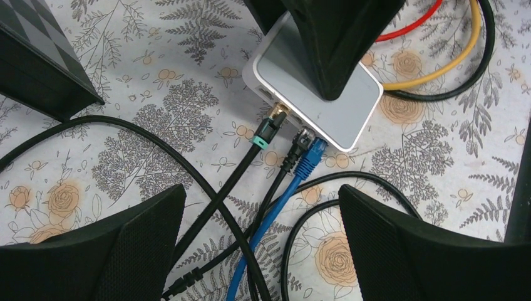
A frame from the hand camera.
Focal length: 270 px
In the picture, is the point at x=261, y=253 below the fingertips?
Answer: Yes.
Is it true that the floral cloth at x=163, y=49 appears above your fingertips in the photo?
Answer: Yes.
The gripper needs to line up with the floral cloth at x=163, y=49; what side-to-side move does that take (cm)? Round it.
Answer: 10cm to the left to line up with the floral cloth at x=163, y=49.
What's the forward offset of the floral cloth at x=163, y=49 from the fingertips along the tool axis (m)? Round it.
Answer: Looks like 0.17m.
